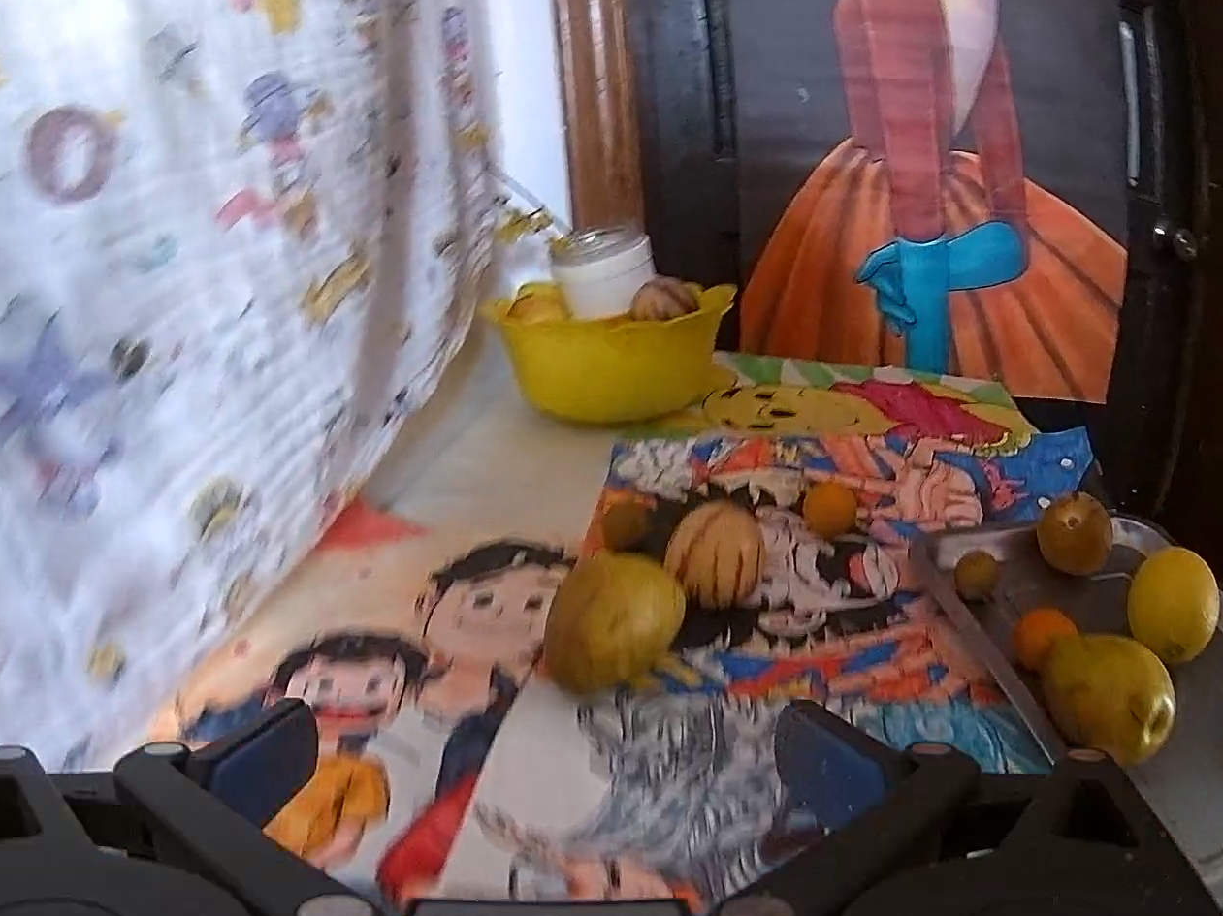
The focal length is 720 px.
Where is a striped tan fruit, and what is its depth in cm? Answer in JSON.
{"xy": [716, 552], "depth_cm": 33.8}
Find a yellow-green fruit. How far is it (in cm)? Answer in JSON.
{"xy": [614, 620], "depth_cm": 28.7}
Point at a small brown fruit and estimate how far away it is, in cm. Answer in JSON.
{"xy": [626, 523], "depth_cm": 41.3}
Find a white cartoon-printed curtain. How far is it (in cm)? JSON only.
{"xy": [105, 247], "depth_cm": 19.5}
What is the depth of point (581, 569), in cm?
31.0
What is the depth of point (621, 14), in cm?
57.4
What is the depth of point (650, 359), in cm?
53.8
